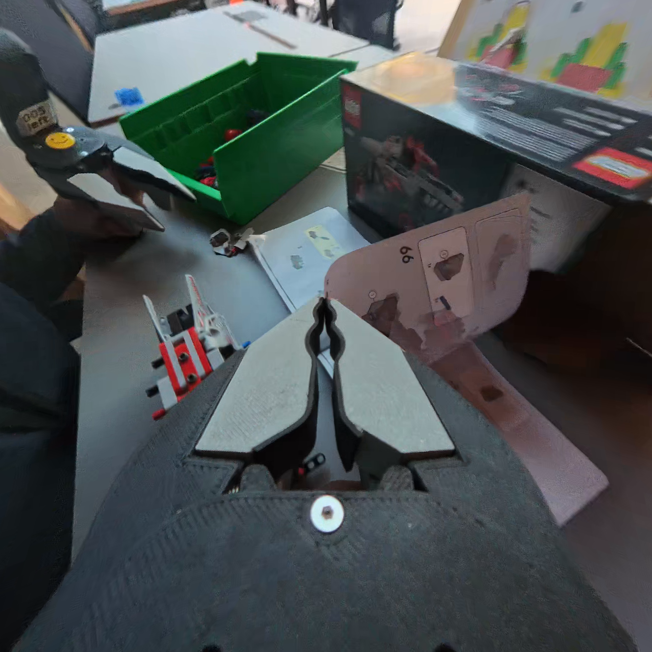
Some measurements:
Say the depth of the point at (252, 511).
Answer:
0.050 meters.
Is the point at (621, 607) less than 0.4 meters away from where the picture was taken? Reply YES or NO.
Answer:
YES.
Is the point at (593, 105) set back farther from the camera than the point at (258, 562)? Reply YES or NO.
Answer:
YES.
